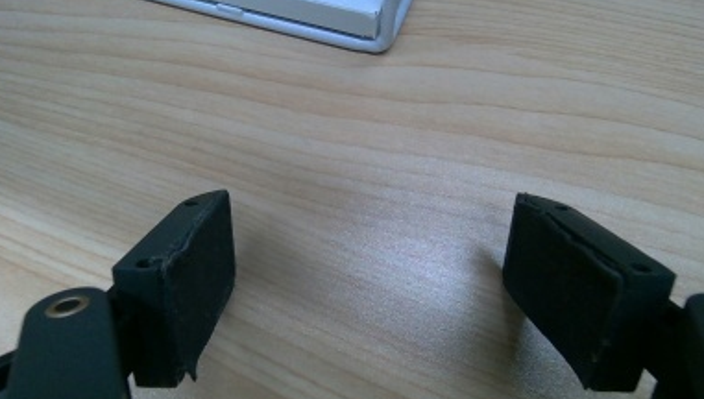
As far as I can tell, the surface at <623, 39> is 0.15 m from the camera.
Compared with the surface at <185, 357>, the surface at <521, 132> is farther from the lens by 0.06 m.
The distance from the camera to the surface at <551, 76> is 0.14 m.
The surface at <379, 211> lies at a distance from the surface at <551, 76> of about 0.08 m.
Depth-wise, of the surface at <300, 350> and the surface at <562, 176>, the nearer is the surface at <300, 350>.
The surface at <379, 211> lies at roughly 0.11 m from the camera.
